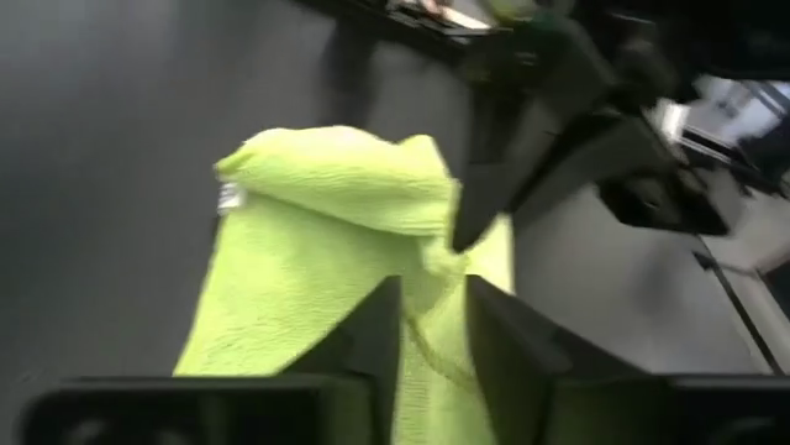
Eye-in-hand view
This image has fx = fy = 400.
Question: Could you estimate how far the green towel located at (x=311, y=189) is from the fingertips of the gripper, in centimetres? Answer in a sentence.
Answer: Measured from the fingertips, the green towel located at (x=311, y=189) is 11.1 centimetres away.

